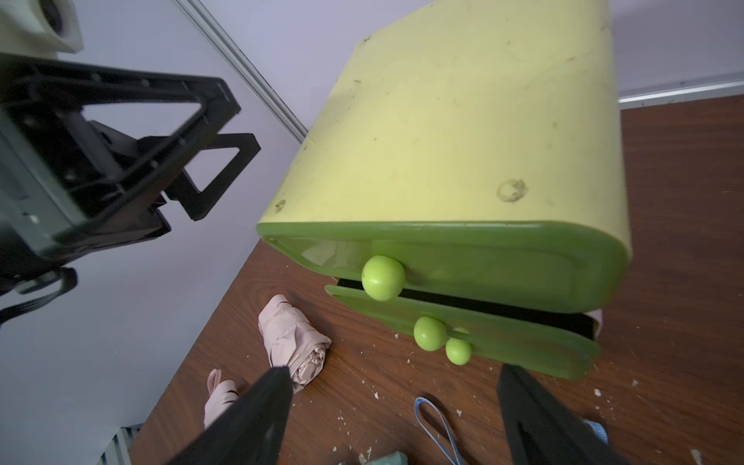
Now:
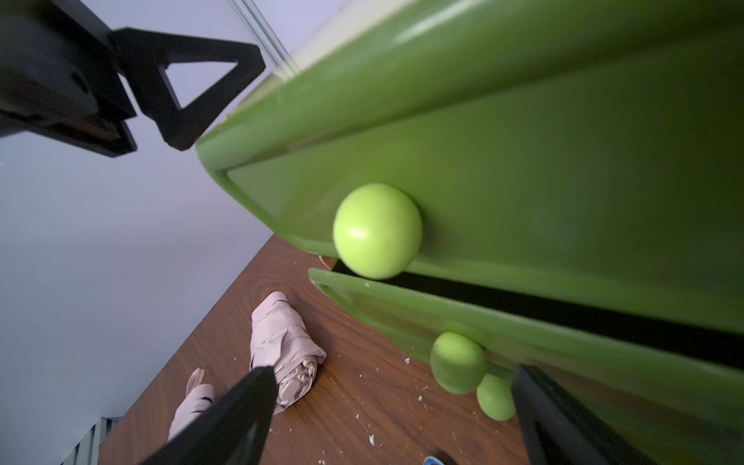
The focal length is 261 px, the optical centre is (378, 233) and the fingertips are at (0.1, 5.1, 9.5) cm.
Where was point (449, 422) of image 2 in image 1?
[430, 373]
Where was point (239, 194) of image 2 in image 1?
[282, 248]
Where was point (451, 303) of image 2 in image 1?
[423, 303]
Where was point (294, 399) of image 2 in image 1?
[310, 378]
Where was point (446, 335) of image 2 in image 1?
[422, 318]
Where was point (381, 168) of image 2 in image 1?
[382, 250]
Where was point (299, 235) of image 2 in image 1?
[322, 267]
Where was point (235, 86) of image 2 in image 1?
[239, 168]
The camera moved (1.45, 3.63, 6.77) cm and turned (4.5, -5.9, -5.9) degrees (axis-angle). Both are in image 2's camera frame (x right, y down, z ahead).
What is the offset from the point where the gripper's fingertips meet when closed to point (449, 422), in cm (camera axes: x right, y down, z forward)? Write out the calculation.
Match in image 1: (430, 373)
Lens distortion: small, but non-square pixels can throw off triangulation
Depth by eye ≈ 20.3 cm
Right of the camera ≈ 5.5 cm
Down from the camera ≈ 13.7 cm
From the fingertips = (right, down, depth) - fingertips = (5.5, 13.7, 20.3) - (0.1, 5.1, 9.5) = (5.4, 8.6, 10.8) cm
Would closing now pinch that exact spot? no
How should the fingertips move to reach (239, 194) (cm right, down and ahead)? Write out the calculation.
Match in image 1: (282, 248)
Lens distortion: small
Without the rotation = (282, 248) rotated by (-4.5, 5.9, 5.9) degrees = (309, 260)
Shift in x = 309 - 239 = 70 px
Pixels from centre = 309 - 378 = -69 px
Depth = (focal length * move right - pixels from centre * move ahead) / shift = (261 * 1.45 - (-69) * 6.77) / 70 = (378.45 - (-467.13)) / 70 = 845.58 / 70 = 12.1 cm
Right of the camera = (x - centre x) * depth / focal length = (239 - 378) * 12.1 / 261 = -6.4 cm
Down from the camera = (y - centre y) * depth / focal length = (194 - 233) * 12.1 / 261 = -1.8 cm
From the fingertips = (right, down, depth) - fingertips = (-6.4, -1.8, 12.1) - (0.1, 5.1, 9.5) = (-6.5, -6.9, 2.6) cm
Would closing now pinch that exact spot? no
